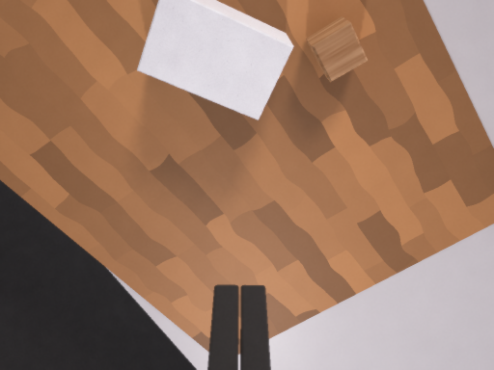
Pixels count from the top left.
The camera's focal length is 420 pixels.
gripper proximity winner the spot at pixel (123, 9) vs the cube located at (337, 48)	cube located at (337, 48)
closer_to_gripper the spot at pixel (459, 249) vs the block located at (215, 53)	block located at (215, 53)
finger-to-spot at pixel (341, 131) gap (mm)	177
